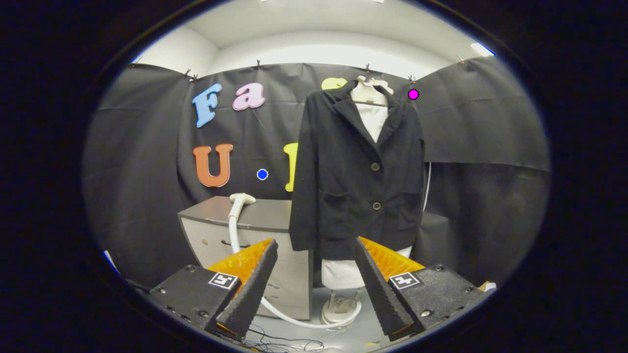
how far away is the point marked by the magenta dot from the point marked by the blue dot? A string stretched from the point marked by the blue dot to the point marked by the magenta dot would measure 132.6 centimeters.
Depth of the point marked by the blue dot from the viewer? The point marked by the blue dot is at a depth of 89.4 centimeters.
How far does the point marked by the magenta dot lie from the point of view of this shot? The scene depth at the point marked by the magenta dot is 91.0 centimeters.
